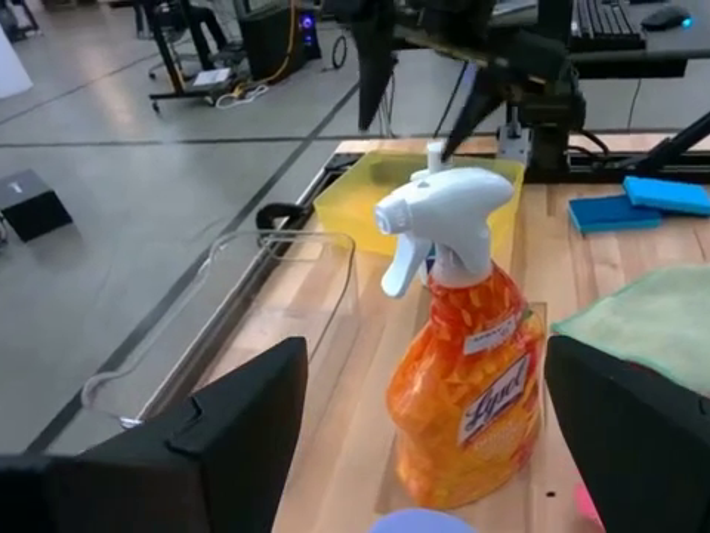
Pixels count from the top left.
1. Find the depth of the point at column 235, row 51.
Approximately 482.7 centimeters.
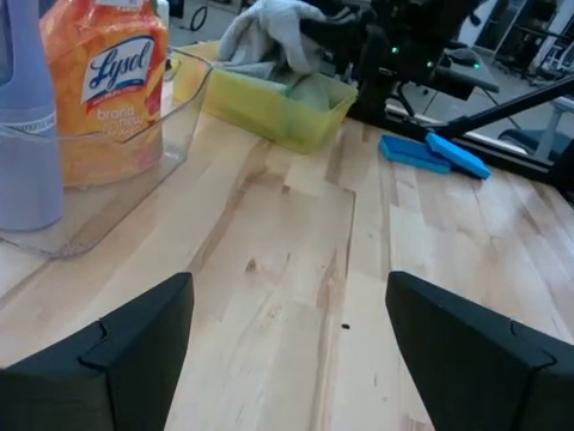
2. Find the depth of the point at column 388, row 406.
Approximately 26.1 centimeters.
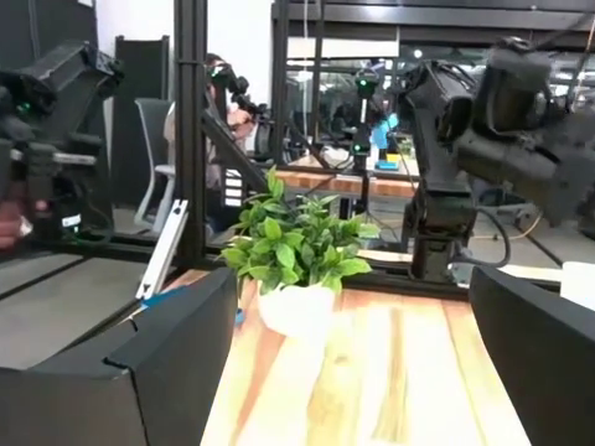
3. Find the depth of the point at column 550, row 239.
Approximately 354.3 centimeters.
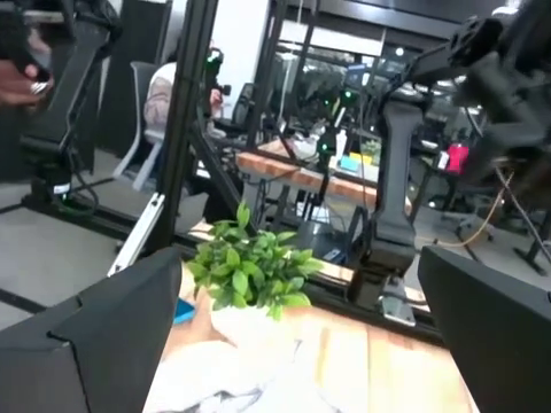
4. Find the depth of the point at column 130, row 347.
Approximately 7.6 centimeters.
